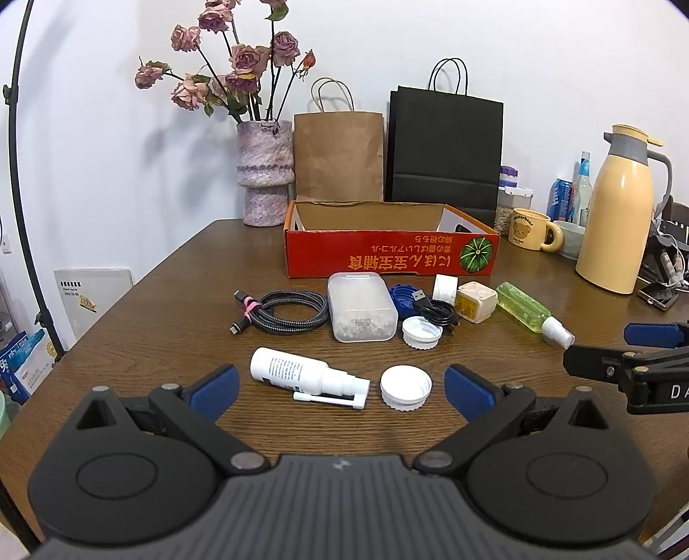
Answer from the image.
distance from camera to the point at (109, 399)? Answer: 0.072 metres
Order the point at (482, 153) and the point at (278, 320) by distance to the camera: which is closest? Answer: the point at (278, 320)
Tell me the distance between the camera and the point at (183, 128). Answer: 0.690 metres
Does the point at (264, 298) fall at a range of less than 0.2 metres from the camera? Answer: no
